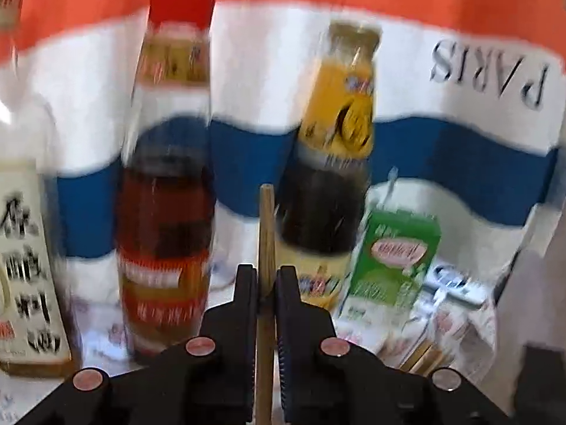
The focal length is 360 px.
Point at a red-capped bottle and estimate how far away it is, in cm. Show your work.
Position in the image: (166, 188)
Edges: (122, 163), (210, 170)
Size in pixels = √((210 − 122)² + (170 − 163)²) = 88 px
True size ≈ 5.0 cm
Distance = focal length × true size / size in pixels = 360 × 5.0 / 88 = 20.5 cm
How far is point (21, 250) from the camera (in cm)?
15.8
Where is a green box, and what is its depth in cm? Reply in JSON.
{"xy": [402, 242], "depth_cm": 28.3}
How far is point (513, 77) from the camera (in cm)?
21.1
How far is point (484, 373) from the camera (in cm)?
35.8
